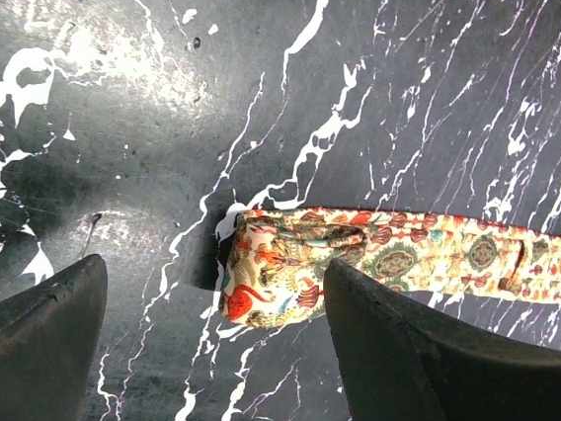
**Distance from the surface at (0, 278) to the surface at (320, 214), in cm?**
Roughly 15.4 cm.

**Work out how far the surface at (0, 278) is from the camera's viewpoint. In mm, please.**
It's roughly 146 mm from the lens.

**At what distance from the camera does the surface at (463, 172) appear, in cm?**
That's 32.1 cm.

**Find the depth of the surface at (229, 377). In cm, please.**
About 24.0 cm from the camera.

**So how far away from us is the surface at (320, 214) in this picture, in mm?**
233 mm or so.

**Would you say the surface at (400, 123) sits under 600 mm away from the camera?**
yes

